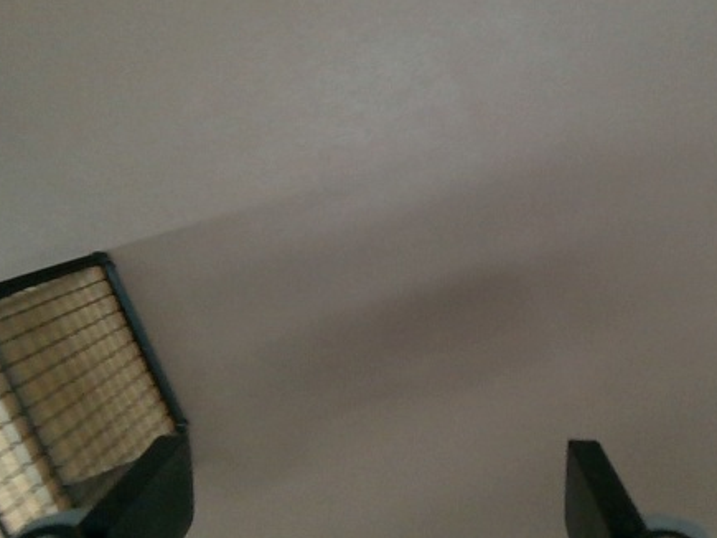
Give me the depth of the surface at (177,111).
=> 19.2 inches
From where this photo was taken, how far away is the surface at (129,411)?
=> 19.4 inches
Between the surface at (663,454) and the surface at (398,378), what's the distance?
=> 8.7 inches
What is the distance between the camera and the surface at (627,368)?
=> 19.1 inches
